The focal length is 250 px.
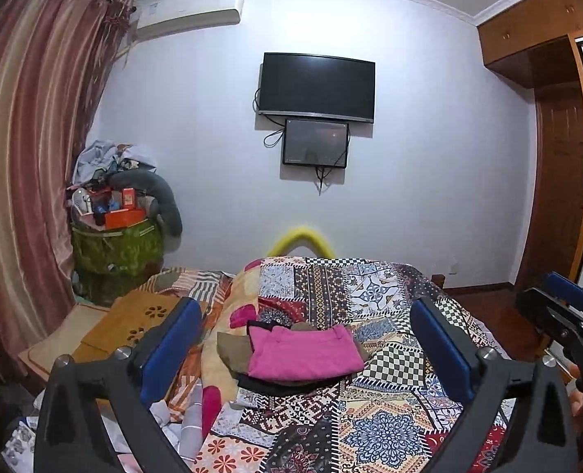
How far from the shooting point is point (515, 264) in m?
1.758

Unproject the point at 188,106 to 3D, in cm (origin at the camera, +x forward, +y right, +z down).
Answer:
(144.6, -71.0, -86.8)

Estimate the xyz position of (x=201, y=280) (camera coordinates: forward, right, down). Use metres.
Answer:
(1.045, -0.395, 0.194)

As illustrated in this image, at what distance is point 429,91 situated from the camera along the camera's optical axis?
1389mm

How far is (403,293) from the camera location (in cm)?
80.2

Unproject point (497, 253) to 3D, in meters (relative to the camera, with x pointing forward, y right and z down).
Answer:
(1.748, 1.884, 0.177)

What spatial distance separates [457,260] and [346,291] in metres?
1.476

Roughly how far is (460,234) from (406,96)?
1.142 m

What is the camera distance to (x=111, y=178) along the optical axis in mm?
1323

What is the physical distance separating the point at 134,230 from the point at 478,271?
266.4cm

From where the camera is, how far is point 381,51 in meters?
1.317

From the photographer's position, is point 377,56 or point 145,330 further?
point 377,56

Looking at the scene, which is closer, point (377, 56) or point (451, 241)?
point (377, 56)

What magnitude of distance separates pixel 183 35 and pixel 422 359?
223.5cm

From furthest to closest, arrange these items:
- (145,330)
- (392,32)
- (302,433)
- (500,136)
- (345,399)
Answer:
1. (500,136)
2. (392,32)
3. (145,330)
4. (345,399)
5. (302,433)

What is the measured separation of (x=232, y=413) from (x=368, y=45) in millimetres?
1996

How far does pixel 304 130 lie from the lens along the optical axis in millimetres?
1425

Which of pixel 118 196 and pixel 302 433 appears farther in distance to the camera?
pixel 118 196

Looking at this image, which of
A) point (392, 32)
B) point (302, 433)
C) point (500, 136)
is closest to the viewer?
point (302, 433)

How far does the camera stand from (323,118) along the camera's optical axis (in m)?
1.425

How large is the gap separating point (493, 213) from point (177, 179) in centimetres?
250.7

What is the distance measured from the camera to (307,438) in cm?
31.5

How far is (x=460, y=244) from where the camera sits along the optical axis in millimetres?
1715
